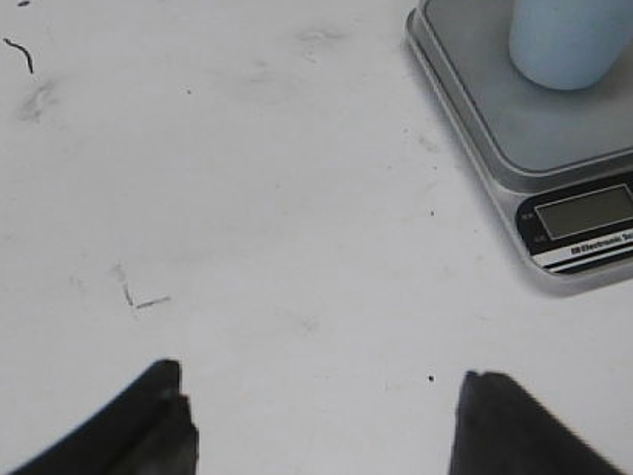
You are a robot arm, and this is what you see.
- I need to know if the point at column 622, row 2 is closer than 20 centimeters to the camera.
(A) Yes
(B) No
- B
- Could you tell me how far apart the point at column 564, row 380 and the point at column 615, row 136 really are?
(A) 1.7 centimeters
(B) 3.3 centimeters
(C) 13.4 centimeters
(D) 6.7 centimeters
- C
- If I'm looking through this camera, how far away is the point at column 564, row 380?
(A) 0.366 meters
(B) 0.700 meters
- A
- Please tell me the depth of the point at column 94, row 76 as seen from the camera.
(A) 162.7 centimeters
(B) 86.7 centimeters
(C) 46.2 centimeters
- C
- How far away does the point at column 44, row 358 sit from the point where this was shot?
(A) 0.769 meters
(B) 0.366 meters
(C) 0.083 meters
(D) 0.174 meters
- B
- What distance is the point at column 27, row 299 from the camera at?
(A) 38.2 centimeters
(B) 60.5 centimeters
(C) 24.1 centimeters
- A
